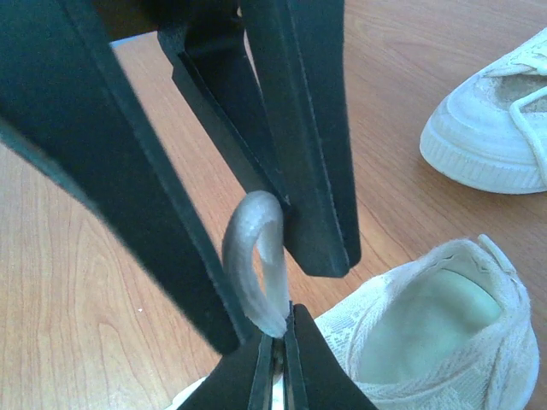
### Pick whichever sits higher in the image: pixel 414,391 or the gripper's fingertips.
The gripper's fingertips are higher in the image.

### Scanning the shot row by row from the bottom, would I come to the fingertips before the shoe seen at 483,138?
Yes.

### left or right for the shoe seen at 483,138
From what I can see, right.

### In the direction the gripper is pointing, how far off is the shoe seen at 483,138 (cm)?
The shoe seen at 483,138 is 13.3 centimeters ahead.

